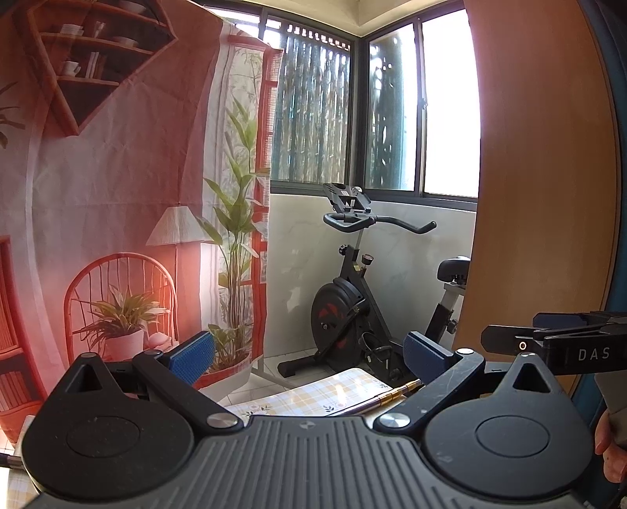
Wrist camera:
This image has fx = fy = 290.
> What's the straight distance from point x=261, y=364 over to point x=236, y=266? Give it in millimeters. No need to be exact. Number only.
577
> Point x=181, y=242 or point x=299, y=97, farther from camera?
point x=299, y=97
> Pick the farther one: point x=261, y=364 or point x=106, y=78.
point x=261, y=364
